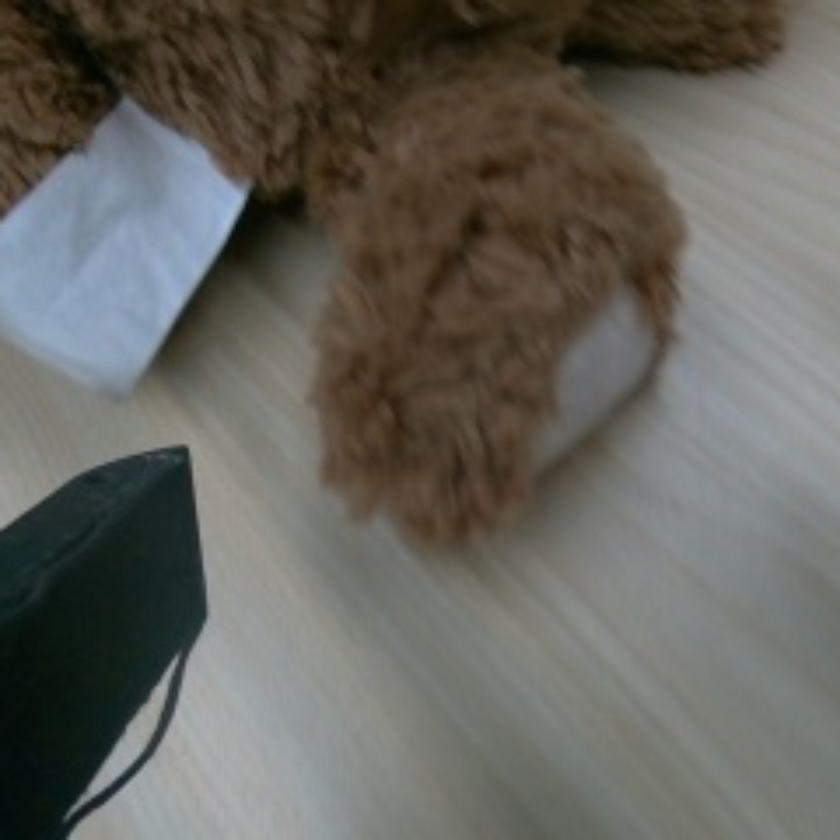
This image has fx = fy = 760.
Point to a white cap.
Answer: Not visible.
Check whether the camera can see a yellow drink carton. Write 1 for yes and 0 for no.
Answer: 0
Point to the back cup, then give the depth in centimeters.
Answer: Not in the image.
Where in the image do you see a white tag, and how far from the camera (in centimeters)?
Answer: <99, 246>, 16.5 centimetres
